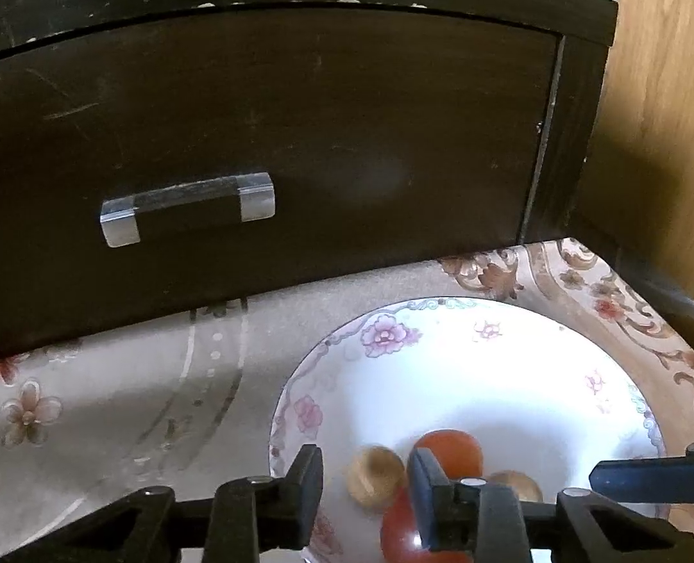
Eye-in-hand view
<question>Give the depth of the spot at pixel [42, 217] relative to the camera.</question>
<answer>200 millimetres</answer>
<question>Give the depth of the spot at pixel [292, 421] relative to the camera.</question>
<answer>188 millimetres</answer>
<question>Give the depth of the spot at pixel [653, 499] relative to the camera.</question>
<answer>132 millimetres</answer>
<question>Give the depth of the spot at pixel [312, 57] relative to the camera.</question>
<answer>210 millimetres</answer>
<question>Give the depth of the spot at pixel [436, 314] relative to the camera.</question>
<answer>241 millimetres</answer>
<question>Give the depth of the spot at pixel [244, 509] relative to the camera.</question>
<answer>81 millimetres</answer>
